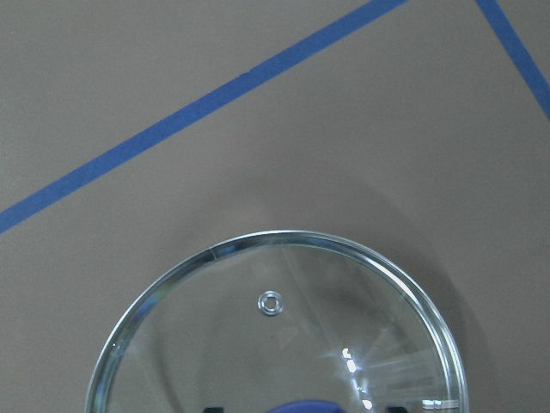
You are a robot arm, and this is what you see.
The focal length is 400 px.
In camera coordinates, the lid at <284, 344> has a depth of 20.9 cm.
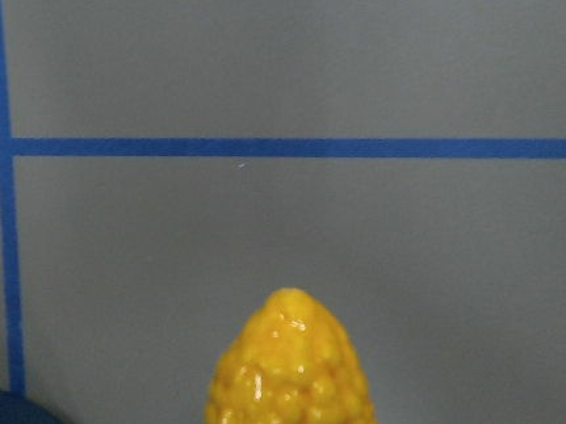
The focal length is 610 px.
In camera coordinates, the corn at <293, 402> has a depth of 14.7 cm.
